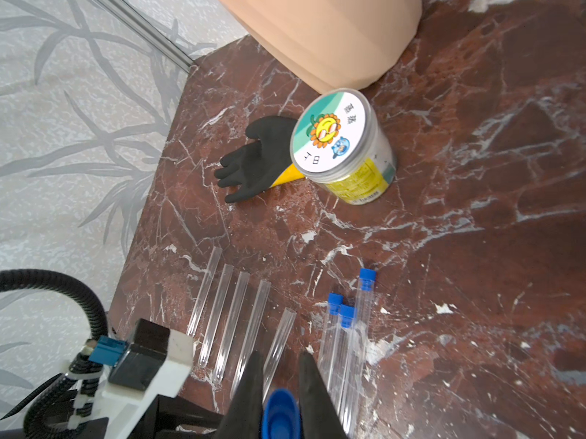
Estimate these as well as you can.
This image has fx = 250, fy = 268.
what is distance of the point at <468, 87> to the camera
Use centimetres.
~25 cm.
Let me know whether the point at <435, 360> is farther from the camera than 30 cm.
No.
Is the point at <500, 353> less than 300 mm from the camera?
Yes.
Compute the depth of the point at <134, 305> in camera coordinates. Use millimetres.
~546 mm.
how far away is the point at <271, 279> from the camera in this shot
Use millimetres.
~338 mm.
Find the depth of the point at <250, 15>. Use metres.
~0.23 m.
